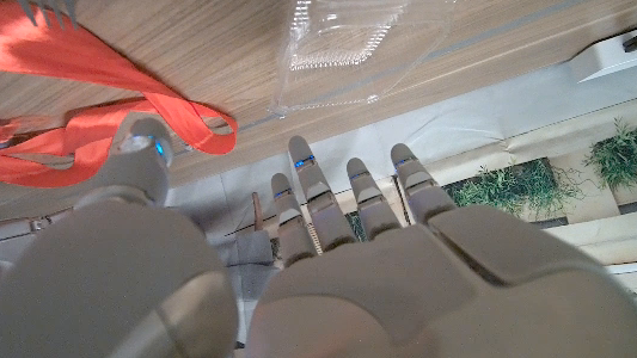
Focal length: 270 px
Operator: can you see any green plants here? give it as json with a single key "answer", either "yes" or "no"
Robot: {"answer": "yes"}
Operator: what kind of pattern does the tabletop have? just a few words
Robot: brown wood grain
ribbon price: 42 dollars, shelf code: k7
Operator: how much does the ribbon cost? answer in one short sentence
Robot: the ribbon costs 42 dollars.
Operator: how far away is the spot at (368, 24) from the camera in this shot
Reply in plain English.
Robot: Looking through the camera, the spot at (368, 24) is about 0.238 m away.
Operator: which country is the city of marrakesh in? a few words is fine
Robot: it's in morocco
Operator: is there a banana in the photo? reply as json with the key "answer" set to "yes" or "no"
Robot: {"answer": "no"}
